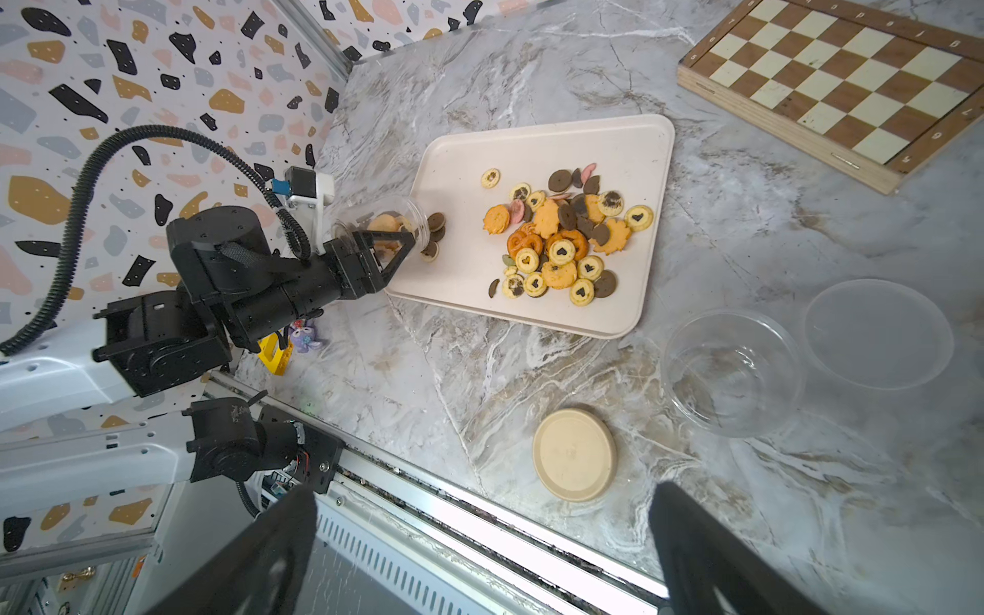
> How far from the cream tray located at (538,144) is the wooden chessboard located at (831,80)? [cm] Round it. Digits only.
30
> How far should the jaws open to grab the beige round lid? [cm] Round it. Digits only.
8
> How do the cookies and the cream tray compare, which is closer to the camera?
cookies
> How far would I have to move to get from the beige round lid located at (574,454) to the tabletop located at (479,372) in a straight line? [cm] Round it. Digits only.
15
